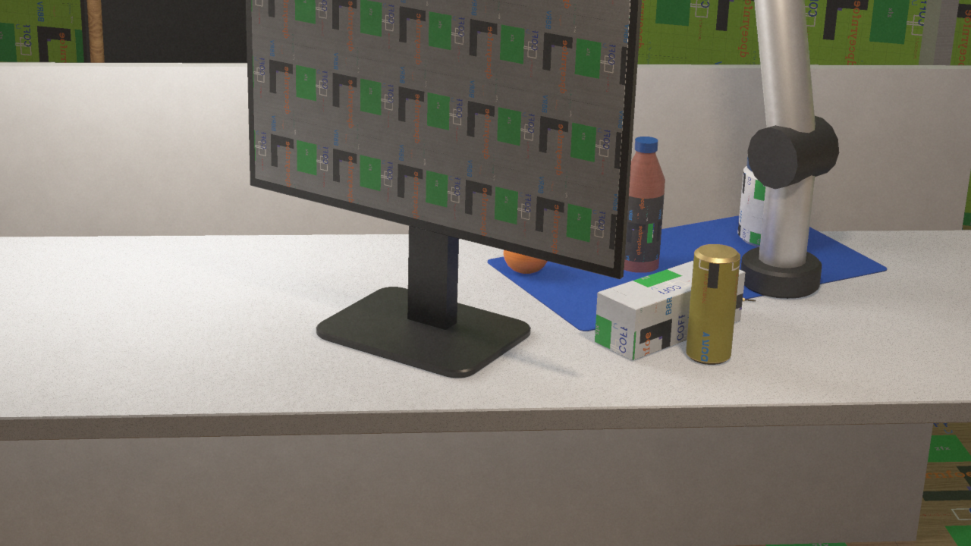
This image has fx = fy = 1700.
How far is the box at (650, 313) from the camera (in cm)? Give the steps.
Physical size ≈ 11.8 cm
Opposite edges: (595, 332), (689, 301)
Apparent size = sqrt((689 - 595)^2 + (332 - 301)^2) = 99 px
Distance = focal length * physical size / apparent size = 1700 * 11.8 / 99 = 202.6 cm
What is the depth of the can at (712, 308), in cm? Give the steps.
Physical size ≈ 14.1 cm
Opposite edges: (708, 364), (718, 244)
Apparent size = sqrt((718 - 708)^2 + (364 - 244)^2) = 120 px
Distance = focal length * physical size / apparent size = 1700 * 14.1 / 120 = 199.8 cm
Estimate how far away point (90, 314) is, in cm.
206.9
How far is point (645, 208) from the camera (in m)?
2.204
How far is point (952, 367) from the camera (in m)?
2.004
